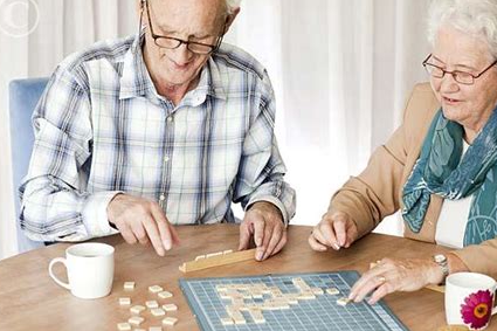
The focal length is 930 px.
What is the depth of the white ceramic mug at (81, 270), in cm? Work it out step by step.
Edges: (48, 270), (114, 270)
Physical size ~ 11.3 cm
Size in pixels = 114 - 48 = 66 px
Distance = focal length * physical size / size in pixels = 930 * 11.3 / 66 = 159.2 cm
